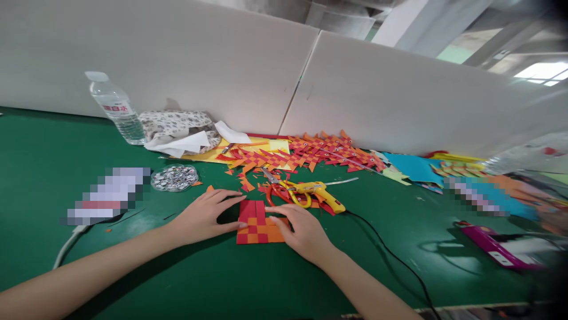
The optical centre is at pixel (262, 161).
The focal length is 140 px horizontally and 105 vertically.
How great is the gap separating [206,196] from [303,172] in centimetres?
29.7

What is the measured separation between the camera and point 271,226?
280 millimetres

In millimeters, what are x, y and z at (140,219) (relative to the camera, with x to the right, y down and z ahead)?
(-228, 144, 258)

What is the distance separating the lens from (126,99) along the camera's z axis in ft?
1.094

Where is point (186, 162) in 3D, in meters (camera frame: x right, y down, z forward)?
(-0.219, 0.005, 0.399)

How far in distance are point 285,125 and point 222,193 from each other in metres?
0.428

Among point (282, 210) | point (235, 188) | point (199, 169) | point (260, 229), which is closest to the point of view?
point (282, 210)

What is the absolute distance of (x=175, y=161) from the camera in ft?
1.305

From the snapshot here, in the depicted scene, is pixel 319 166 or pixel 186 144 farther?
pixel 319 166

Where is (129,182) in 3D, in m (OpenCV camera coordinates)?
(-0.304, 0.065, 0.316)

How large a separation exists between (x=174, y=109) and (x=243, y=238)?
0.550 m

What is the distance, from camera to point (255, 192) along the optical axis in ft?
1.143

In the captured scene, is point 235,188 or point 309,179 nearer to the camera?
point 235,188

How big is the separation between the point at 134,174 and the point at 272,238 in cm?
36.5

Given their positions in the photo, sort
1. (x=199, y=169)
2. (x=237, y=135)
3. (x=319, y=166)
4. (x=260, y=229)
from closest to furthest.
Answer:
(x=260, y=229) → (x=199, y=169) → (x=319, y=166) → (x=237, y=135)

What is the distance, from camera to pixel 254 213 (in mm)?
300

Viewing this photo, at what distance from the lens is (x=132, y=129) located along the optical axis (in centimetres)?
39.8

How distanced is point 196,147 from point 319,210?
1.297 feet

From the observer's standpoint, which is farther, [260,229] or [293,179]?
[293,179]

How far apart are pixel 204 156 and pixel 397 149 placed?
0.882 m

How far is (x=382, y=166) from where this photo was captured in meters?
0.550

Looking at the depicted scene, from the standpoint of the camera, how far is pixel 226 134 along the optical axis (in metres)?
0.512

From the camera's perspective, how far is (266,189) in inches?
13.96
